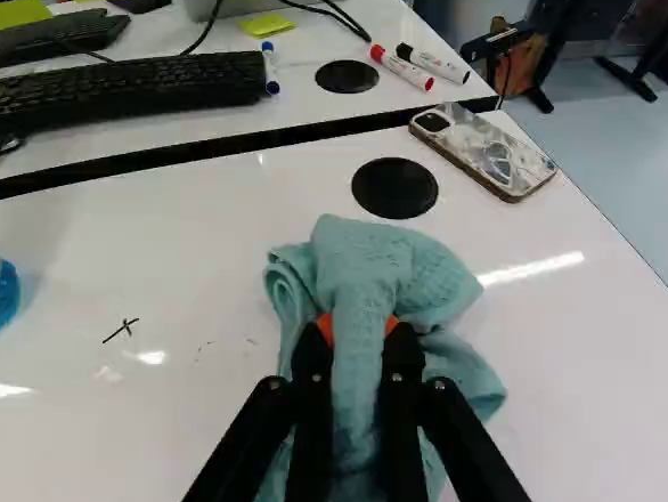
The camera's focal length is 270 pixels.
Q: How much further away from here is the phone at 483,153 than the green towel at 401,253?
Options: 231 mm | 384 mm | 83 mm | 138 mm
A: 138 mm
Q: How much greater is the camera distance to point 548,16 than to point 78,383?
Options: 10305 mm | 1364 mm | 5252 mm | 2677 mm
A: 1364 mm
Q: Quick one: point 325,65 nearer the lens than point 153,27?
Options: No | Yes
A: Yes
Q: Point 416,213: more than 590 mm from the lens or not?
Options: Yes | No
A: No
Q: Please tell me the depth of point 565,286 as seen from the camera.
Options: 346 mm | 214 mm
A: 214 mm
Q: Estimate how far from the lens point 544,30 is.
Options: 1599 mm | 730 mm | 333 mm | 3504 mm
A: 1599 mm
